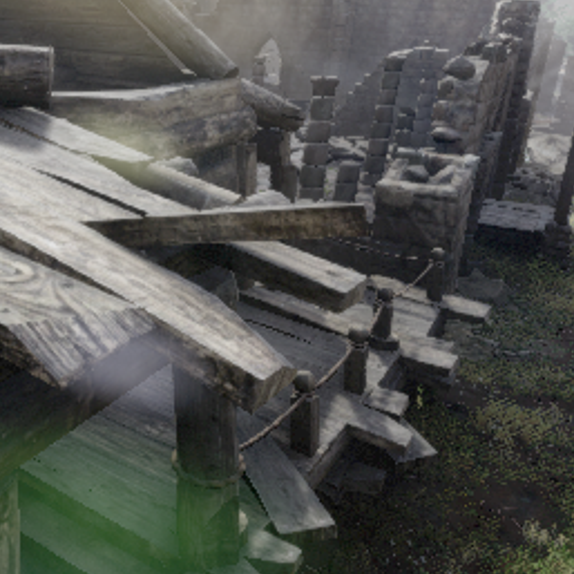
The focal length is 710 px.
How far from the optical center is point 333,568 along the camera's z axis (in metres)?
8.51

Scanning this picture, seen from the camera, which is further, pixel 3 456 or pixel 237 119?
pixel 237 119

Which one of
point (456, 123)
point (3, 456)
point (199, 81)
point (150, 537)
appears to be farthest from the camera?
point (456, 123)

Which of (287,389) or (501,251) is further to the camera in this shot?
(501,251)

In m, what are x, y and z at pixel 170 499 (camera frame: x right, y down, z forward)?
(-0.98, 1.72, 5.92)

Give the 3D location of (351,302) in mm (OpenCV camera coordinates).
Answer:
(279, 63, 3640)

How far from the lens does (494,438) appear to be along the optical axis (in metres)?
11.7

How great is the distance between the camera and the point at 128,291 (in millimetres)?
2671

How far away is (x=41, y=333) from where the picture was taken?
2270mm

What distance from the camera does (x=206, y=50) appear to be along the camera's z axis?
8818 millimetres

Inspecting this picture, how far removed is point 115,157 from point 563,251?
17285 mm

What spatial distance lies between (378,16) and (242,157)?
3415cm

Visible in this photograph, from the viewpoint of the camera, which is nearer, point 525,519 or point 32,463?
point 32,463

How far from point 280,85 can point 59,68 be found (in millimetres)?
35267

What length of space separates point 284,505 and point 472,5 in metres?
38.0

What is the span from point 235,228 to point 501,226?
773 inches

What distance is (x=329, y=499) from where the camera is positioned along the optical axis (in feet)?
24.3

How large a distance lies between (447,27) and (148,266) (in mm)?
40150

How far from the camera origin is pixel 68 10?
9.52 meters

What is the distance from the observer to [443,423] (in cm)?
1150

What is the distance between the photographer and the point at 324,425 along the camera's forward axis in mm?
7548

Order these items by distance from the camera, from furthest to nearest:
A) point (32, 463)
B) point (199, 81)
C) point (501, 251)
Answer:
point (501, 251), point (199, 81), point (32, 463)

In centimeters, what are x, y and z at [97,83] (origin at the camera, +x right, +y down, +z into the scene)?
(-270, -291, 970)
